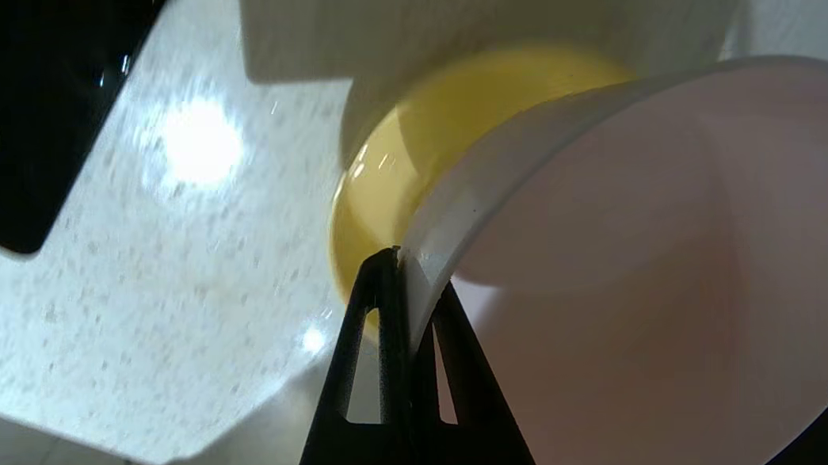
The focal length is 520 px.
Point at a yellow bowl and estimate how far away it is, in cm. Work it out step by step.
Pixel: (508, 80)
Edges: (330, 231), (570, 47)
Apparent size = √((570 - 330)² + (231 - 47)²) = 302 px
Physical size ≈ 11.9 cm
Depth = focal length · physical size / apparent size = 520 · 11.9 / 302 = 20.5 cm
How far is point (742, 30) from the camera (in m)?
0.206
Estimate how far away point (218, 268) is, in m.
0.232
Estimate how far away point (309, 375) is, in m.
0.275
